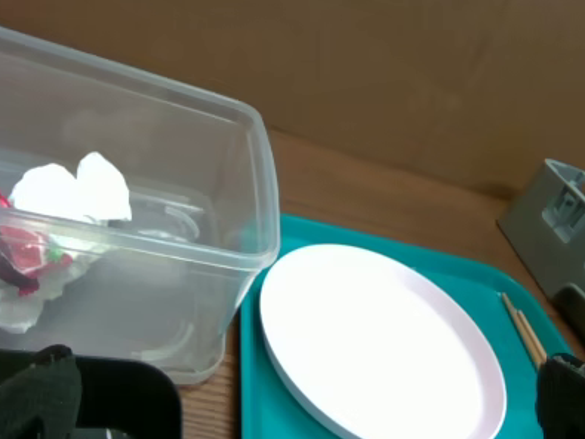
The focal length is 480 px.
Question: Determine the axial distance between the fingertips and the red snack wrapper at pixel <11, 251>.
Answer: 10.0 centimetres.

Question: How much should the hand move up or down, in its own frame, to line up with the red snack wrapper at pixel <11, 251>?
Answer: 3.4 centimetres down.

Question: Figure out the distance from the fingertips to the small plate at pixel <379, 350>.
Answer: 26.7 centimetres.

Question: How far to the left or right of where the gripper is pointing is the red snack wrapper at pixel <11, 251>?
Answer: 12.5 centimetres to the left.

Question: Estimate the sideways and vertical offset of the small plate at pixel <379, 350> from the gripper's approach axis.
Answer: 5.0 centimetres to the right and 17.6 centimetres down.

